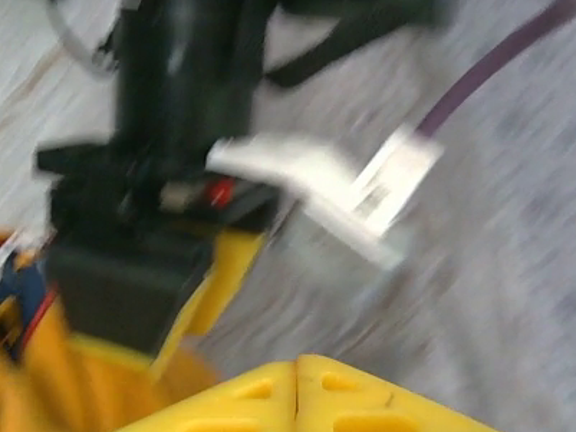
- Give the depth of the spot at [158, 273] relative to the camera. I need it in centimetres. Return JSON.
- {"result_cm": 19.3}
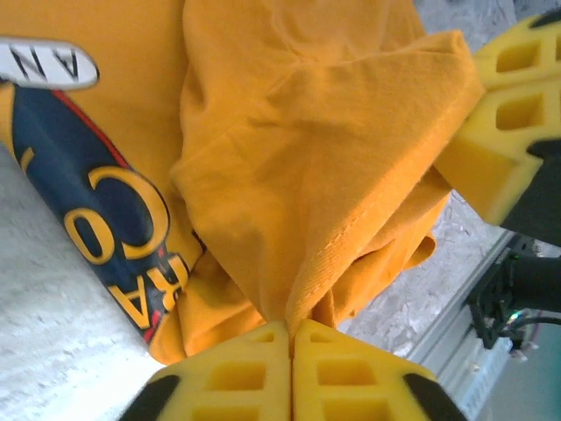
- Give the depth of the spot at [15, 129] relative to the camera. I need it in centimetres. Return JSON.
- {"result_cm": 12.3}
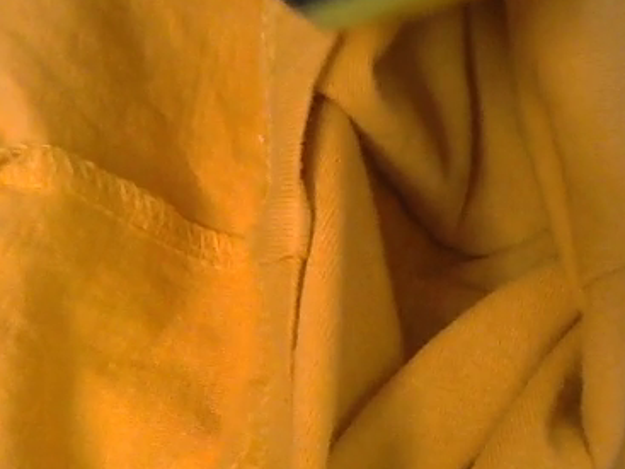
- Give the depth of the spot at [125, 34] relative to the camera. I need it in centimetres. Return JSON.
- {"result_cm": 13.3}
